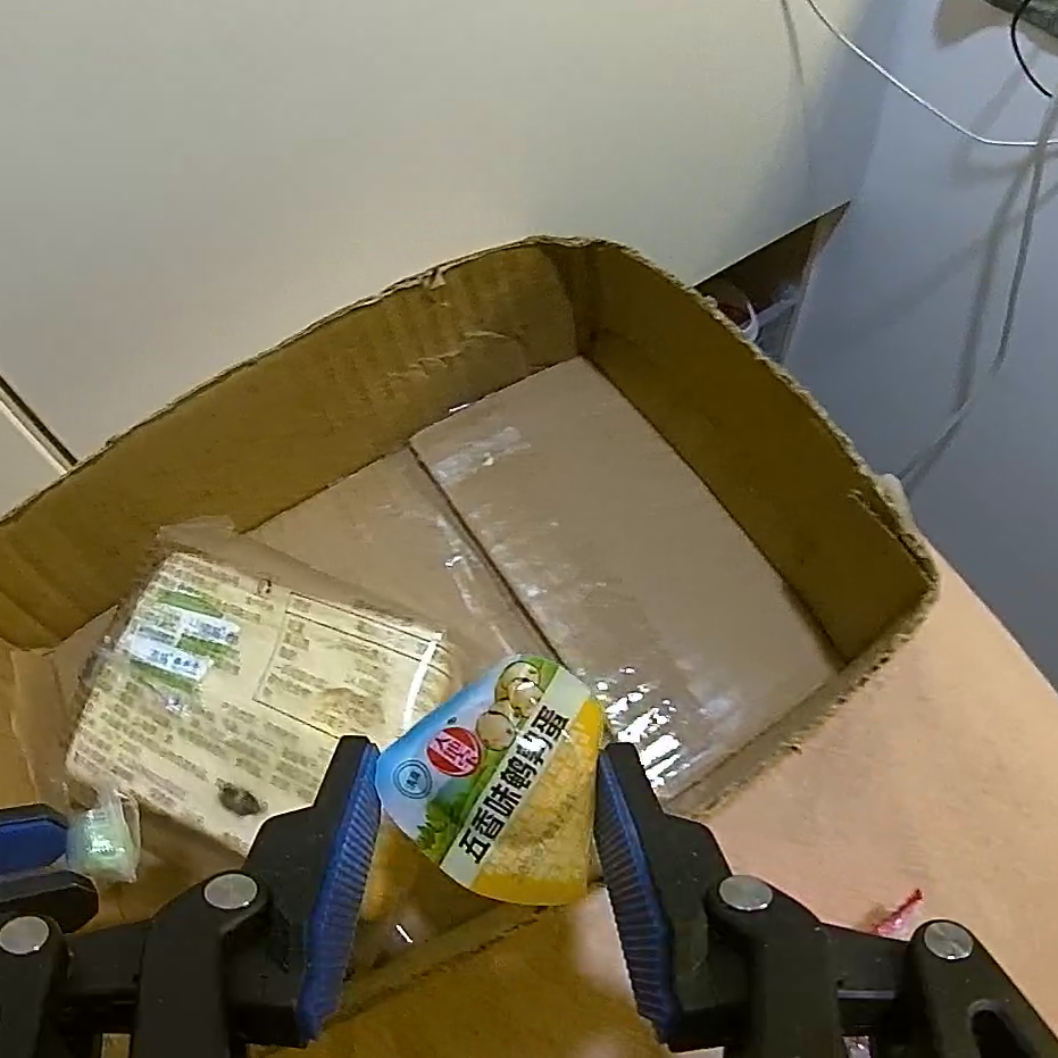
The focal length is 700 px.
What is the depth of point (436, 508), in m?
0.239
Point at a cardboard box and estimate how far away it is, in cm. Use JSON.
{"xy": [292, 398], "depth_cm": 21.8}
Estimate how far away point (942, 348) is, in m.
0.519
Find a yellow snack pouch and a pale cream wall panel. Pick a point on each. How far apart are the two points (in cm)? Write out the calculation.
Yellow snack pouch: pixel (501, 780), depth ~ 10.8 cm
Pale cream wall panel: pixel (202, 93), depth ~ 18.2 cm
Gap across the image ~ 22.2 cm
Depth gap = 18.2 - 10.8 = 7.4 cm
Total distance = sqrt(gap across the image**2 + depth gap**2) = sqrt(22.2**2 + 7.4**2) = 23.4 cm
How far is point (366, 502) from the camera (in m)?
0.244
